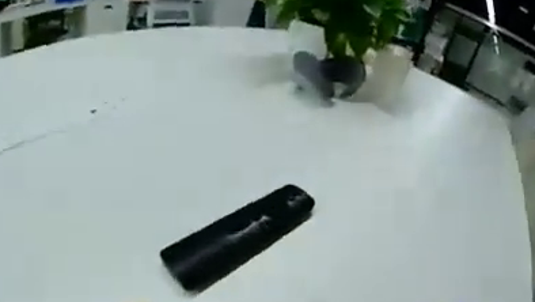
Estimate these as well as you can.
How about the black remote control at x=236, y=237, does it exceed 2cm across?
Yes.
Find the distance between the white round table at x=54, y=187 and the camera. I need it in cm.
21cm.
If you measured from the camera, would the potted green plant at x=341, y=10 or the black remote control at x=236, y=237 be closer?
The black remote control.
